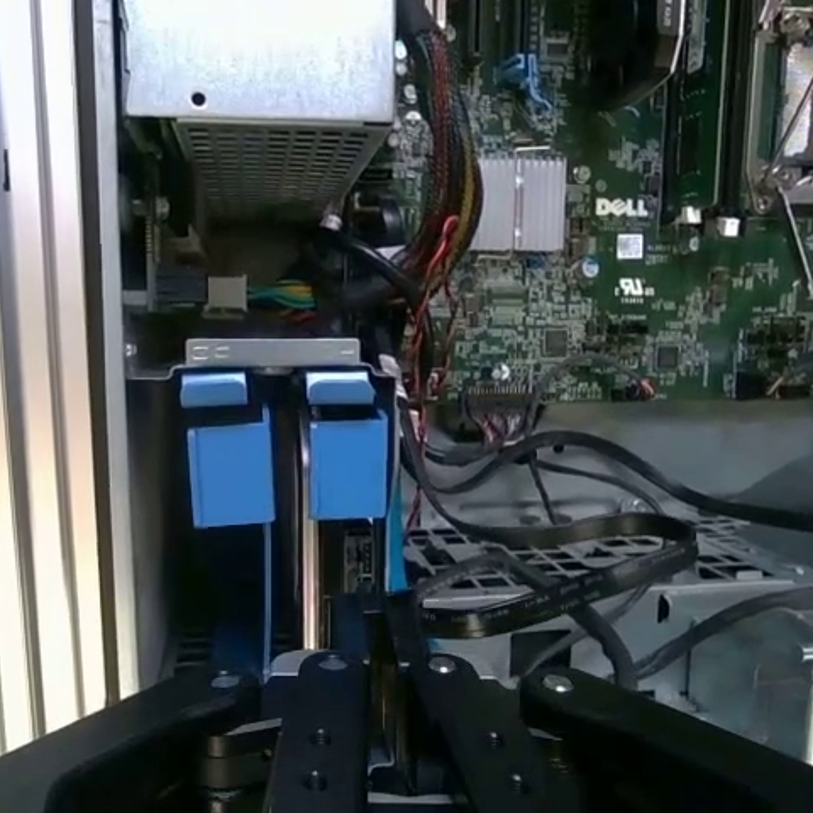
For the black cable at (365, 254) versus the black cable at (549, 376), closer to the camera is the black cable at (365, 254).
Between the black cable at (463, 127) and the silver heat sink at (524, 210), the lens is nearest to the black cable.
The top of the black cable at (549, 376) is two centimetres above the work surface.
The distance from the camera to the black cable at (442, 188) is twenty-four centimetres.
